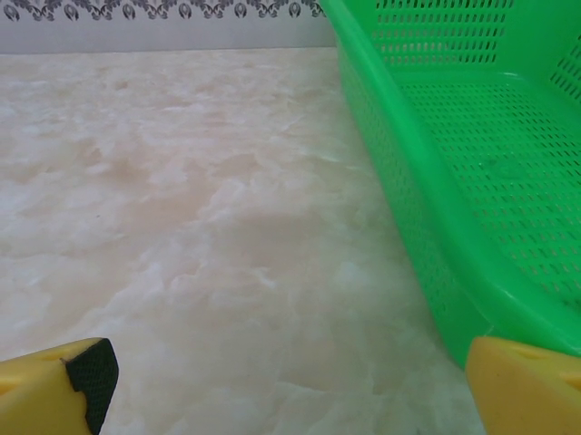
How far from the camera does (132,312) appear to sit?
18.7 centimetres

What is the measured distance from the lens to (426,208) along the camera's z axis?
11.3 centimetres

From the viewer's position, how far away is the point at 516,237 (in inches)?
8.63

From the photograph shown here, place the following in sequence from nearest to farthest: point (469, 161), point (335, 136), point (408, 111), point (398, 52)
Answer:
point (408, 111) → point (469, 161) → point (335, 136) → point (398, 52)

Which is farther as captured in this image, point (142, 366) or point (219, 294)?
point (219, 294)

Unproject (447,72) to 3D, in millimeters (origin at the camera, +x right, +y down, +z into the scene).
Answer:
(156, -149, 354)

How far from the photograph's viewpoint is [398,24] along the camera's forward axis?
0.32 meters

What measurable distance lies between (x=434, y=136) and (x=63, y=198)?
28.2 cm

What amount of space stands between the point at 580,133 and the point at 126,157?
371mm

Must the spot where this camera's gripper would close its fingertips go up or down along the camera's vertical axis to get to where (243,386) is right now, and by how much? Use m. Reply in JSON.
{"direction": "down", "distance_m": 0.041}

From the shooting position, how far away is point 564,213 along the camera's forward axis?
234 mm

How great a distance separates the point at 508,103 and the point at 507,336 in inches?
12.12

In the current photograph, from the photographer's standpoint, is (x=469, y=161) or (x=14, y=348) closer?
(x=14, y=348)

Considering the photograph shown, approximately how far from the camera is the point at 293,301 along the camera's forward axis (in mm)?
193

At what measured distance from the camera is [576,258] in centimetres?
20.9

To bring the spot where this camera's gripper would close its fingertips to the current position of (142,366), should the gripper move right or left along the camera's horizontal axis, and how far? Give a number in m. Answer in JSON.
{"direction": "left", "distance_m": 0.071}

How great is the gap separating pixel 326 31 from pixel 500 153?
0.25 metres

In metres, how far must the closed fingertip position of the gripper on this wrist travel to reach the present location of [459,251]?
0.05

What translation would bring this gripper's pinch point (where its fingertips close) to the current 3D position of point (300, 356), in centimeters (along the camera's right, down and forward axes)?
(0.4, 3.0, 8.0)

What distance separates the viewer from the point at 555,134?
0.29 m

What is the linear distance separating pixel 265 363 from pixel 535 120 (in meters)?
0.31

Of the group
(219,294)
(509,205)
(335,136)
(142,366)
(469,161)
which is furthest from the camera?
(335,136)

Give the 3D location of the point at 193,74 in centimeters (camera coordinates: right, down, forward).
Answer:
(-10.1, -15.3, 37.0)

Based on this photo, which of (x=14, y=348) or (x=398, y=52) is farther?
(x=398, y=52)

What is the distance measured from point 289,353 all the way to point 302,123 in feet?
0.67

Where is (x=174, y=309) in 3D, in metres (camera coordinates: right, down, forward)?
(-0.061, 0.047, 0.189)

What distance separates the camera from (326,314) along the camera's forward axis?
0.618 feet
